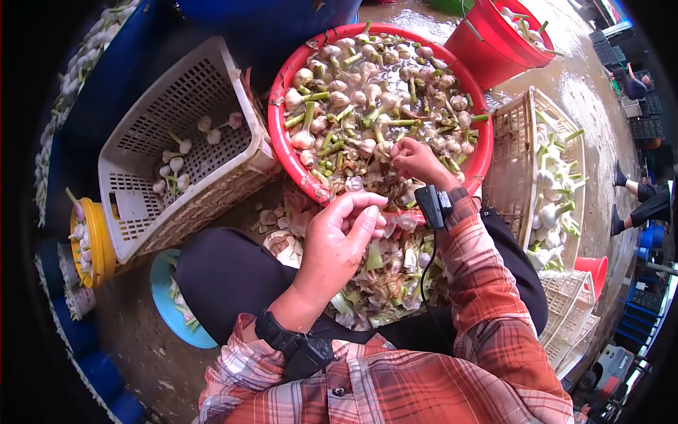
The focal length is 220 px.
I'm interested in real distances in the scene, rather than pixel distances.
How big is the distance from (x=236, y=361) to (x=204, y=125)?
0.694 meters

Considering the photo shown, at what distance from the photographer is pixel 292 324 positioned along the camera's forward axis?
0.202m

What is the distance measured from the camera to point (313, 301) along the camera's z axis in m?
0.204

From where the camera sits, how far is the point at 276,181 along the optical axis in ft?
2.017

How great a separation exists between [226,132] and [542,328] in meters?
0.971

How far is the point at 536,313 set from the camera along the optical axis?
0.244 metres

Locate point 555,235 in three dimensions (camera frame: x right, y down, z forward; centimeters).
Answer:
(53.9, 5.6, 40.7)

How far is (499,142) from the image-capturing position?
1.888 ft

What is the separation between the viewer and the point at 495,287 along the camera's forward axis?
240 millimetres

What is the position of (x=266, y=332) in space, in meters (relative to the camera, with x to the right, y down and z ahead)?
(-0.098, 0.128, 0.197)

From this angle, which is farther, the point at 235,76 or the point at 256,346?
the point at 235,76

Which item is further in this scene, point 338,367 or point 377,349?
point 377,349

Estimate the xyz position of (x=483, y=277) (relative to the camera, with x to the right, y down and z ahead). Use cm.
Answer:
(18.1, 8.9, 26.5)

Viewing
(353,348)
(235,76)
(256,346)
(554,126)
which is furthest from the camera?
(554,126)

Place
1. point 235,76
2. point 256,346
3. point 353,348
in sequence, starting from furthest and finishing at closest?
point 235,76, point 353,348, point 256,346

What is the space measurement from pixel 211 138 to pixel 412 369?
0.766m

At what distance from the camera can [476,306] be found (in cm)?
24.7

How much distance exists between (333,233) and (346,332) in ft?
0.912

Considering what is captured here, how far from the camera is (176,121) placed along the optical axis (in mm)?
480

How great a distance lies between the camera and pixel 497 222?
1.480ft

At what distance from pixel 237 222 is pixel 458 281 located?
0.621 m

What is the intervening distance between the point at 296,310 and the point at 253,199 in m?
0.506
